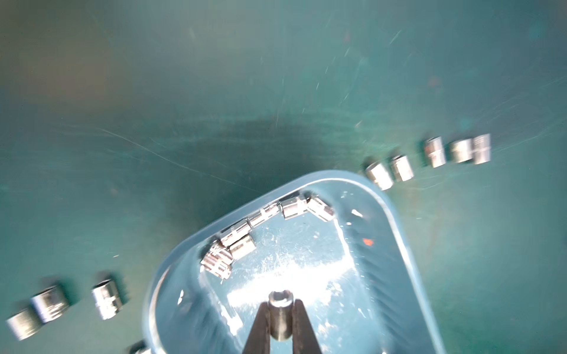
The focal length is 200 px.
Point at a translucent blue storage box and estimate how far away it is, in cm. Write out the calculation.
Pixel: (395, 220)
Endpoints: (163, 262), (414, 262)
Size in pixels = 414 - 163 = 251 px
Actual size ~ 15.7 cm
Depth = focal length * actual size / size in pixels = 200 * 15.7 / 251 = 12.5 cm
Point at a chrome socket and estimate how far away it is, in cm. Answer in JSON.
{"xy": [280, 321], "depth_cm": 8.3}
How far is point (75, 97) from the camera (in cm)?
14.7
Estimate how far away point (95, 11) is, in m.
0.14
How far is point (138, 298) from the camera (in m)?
0.17
